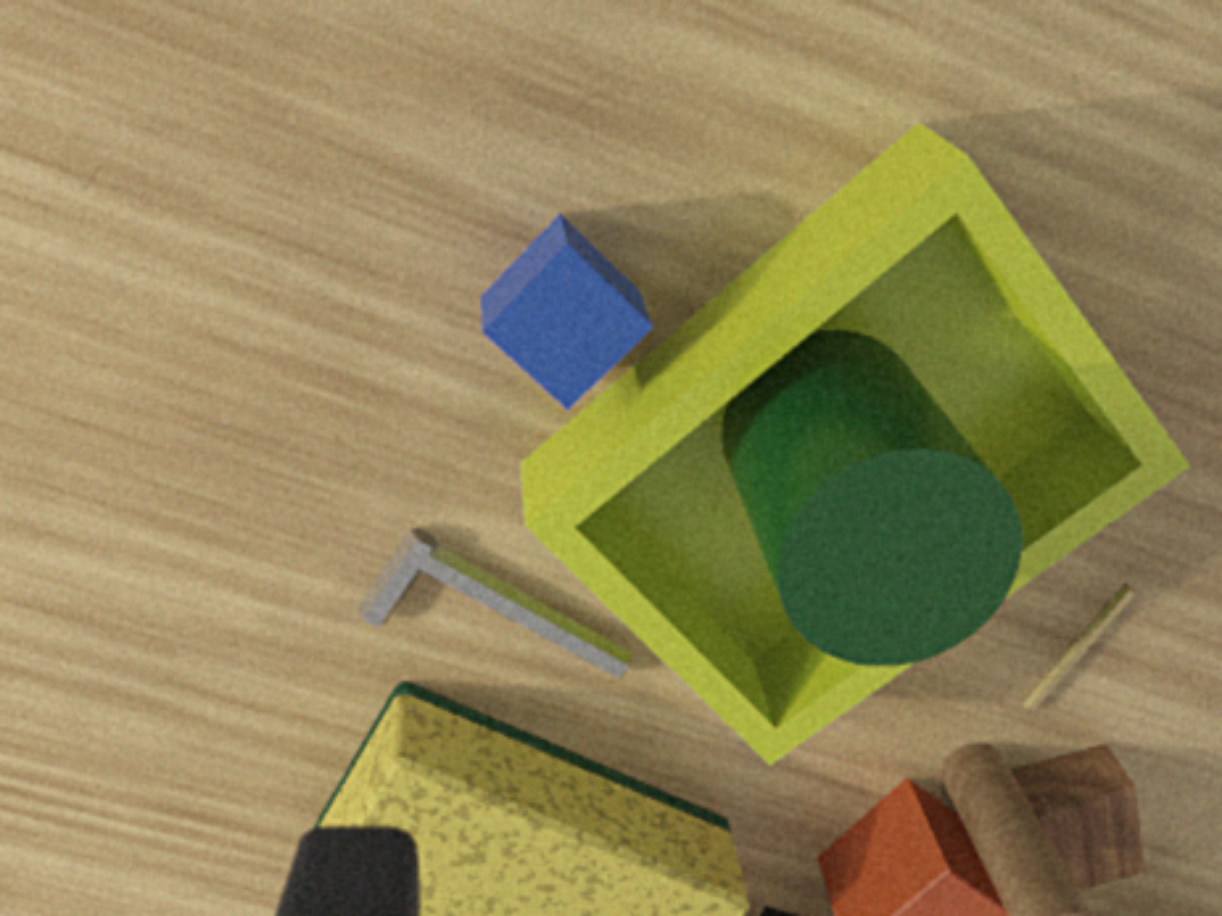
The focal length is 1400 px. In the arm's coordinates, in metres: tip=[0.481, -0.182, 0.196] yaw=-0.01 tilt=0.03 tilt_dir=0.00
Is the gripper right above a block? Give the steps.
Block: pixel (563, 312)
Going straight down, the gripper lands at: (615, 180)
Offset right in the picture ≈ -0.013 m
Offset up in the picture ≈ -0.022 m
Picture right, in the arm's axes = (cos(yaw), sin(yaw)) = (cos(-0.01), sin(-0.01)) = (1.000, -0.010)
Picture up, in the arm's axes = (-sin(yaw), cos(yaw)) = (0.010, 1.000)
Move = offset right × picture right + offset up × picture up = -0.013 × (1.000, -0.010) + (-0.022) × (0.010, 1.000) = (-0.013, -0.022) m
Target = tip + move = (0.481, -0.182) + (-0.013, -0.022) = (0.468, -0.204) m
Distance to move = √((-0.013)² + (-0.022)²) = 0.026 m
Lined up (within 0.02 m)? 0.026 ≥ 0.02, so no
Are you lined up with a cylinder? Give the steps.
Cylinder: pixel (869, 502)
Going straight down, the gripper lands at: (615, 180)
Offset right in the picture ≈ 0.045 m
Offset up in the picture ≈ -0.046 m
Picture right, in the arm's axes = (cos(yaw), sin(yaw)) = (cos(-0.01), sin(-0.01)) = (1.000, -0.010)
Picture up, in the arm's axes = (-sin(yaw), cos(yaw)) = (0.010, 1.000)
Move = offset right × picture right + offset up × picture up = 0.045 × (1.000, -0.010) + (-0.046) × (0.010, 1.000) = (0.045, -0.046) m
Target = tip + move = (0.481, -0.182) + (0.045, -0.046) = (0.526, -0.228) m
Distance to move = √(0.045² + (-0.046)²) = 0.064 m
Lined up (within 0.02 m)? 0.064 ≥ 0.02, so no
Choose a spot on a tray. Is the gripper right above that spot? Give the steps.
Tray: pixel (940, 328)
Going straight down, the gripper lands at: (615, 180)
Offset right in the picture ≈ 0.079 m
Offset up in the picture ≈ -0.034 m
Picture right, in the arm's axes = (cos(yaw), sin(yaw)) = (cos(-0.01), sin(-0.01)) = (1.000, -0.010)
Picture up, in the arm's axes = (-sin(yaw), cos(yaw)) = (0.010, 1.000)
Move = offset right × picture right + offset up × picture up = 0.079 × (1.000, -0.010) + (-0.034) × (0.010, 1.000) = (0.079, -0.035) m
Target = tip + move = (0.481, -0.182) + (0.079, -0.035) = (0.560, -0.217) m
Distance to move = √(0.079² + (-0.035)²) = 0.086 m
Lined up (within 0.02 m)? 0.086 ≥ 0.02, so no
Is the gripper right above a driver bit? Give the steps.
Driver bit: pixel (1080, 648)
Going straight down, the gripper lands at: (615, 180)
Offset right in the picture ≈ 0.131 m
Offset up in the picture ≈ -0.124 m
Picture right, in the arm's axes = (cos(yaw), sin(yaw)) = (cos(-0.01), sin(-0.01)) = (1.000, -0.010)
Picture up, in the arm's axes = (-sin(yaw), cos(yaw)) = (0.010, 1.000)
Move = offset right × picture right + offset up × picture up = 0.131 × (1.000, -0.010) + (-0.124) × (0.010, 1.000) = (0.130, -0.125) m
Target = tip + move = (0.481, -0.182) + (0.130, -0.125) = (0.611, -0.307) m
Distance to move = √(0.130² + (-0.125)²) = 0.180 m
Lined up (within 0.02 m)? 0.180 ≥ 0.02, so no
